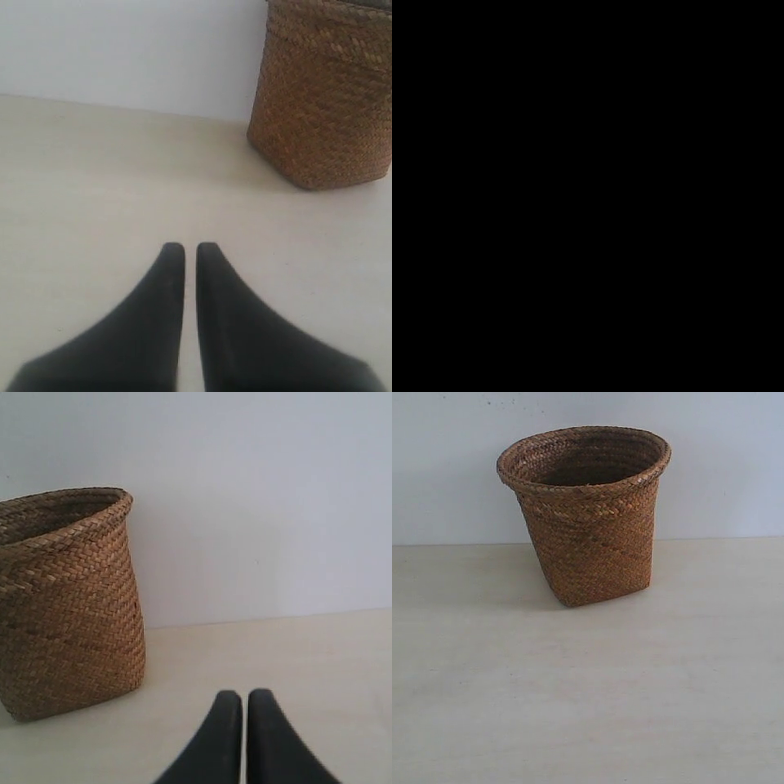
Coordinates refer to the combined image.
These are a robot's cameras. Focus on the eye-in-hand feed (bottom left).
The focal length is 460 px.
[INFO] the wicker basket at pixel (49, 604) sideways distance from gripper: left 21 cm
